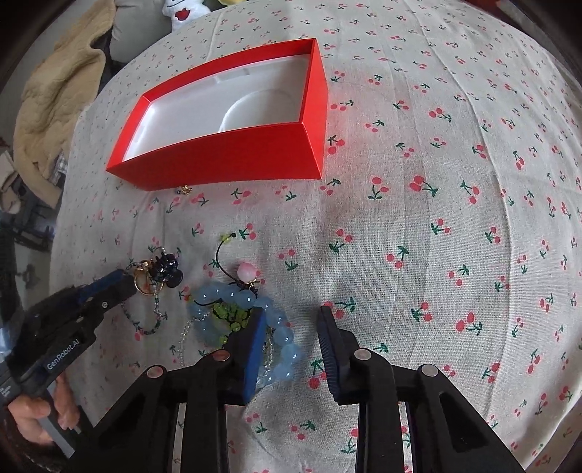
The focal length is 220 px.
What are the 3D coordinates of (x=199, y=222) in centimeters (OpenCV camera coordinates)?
(-6.8, -2.4, 15.3)

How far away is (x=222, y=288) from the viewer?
0.451ft

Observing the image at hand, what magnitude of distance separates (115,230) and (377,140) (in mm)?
254

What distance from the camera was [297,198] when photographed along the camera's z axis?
5.44 inches

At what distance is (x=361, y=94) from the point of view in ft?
0.457

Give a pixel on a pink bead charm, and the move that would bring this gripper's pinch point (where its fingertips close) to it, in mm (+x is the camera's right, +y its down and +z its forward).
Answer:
(245,270), offset (-30, -28, 6)

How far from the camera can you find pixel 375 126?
0.437 ft

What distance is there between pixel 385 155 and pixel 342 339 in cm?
11.5

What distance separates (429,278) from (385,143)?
0.303ft

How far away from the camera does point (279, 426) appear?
10.5 centimetres

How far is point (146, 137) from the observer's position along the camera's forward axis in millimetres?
152

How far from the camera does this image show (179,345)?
0.461 feet

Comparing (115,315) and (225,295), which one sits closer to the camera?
(225,295)

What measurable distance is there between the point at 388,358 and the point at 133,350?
0.201 metres

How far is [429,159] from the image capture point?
4.59 inches

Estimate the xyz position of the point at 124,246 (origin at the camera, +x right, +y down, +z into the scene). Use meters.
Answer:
(-0.163, -0.010, 0.174)

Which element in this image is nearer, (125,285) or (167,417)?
(167,417)

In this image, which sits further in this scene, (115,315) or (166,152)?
(115,315)

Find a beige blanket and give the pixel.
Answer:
(50, 101)

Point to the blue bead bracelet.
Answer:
[279, 339]
